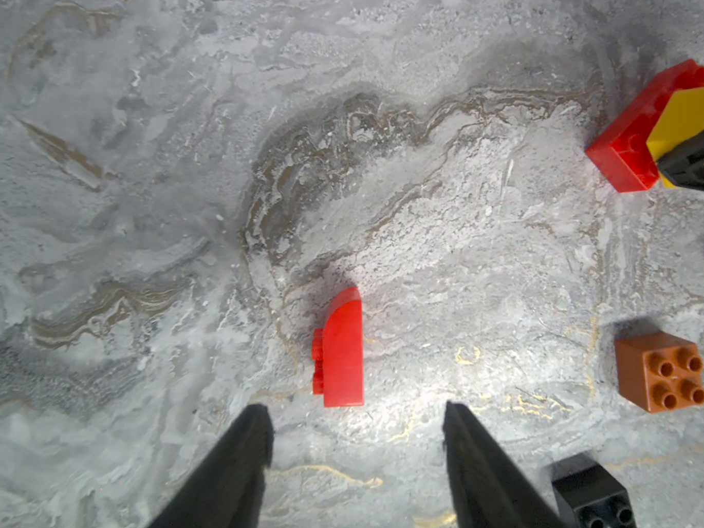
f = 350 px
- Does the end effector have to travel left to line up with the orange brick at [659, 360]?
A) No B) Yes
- A
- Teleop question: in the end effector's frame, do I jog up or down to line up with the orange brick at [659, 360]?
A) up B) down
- B
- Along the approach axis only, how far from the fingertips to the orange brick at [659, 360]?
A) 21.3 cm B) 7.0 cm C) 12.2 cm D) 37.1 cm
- B
